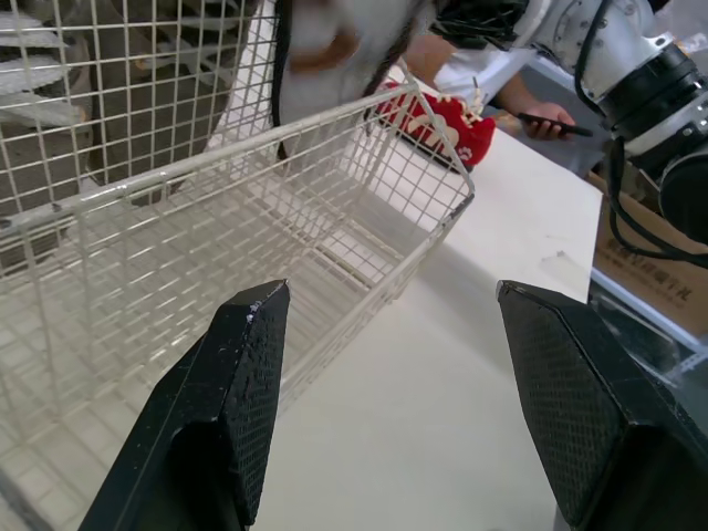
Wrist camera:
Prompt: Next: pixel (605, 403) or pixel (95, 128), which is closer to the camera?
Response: Pixel (605, 403).

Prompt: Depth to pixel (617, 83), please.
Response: 11.6 in.

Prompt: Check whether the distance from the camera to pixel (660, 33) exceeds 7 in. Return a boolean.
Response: True

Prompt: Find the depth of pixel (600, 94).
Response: 12.0 in.

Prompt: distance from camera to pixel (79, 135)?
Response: 7.5 in.

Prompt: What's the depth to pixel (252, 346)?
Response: 2.8 in.

